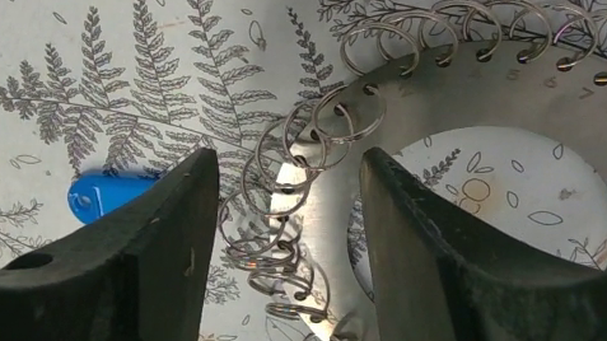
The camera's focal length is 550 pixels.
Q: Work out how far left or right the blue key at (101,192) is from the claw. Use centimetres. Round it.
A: Close to 7 centimetres to the left.
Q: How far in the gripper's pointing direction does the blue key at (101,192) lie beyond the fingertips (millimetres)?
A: About 14 millimetres, forward only.
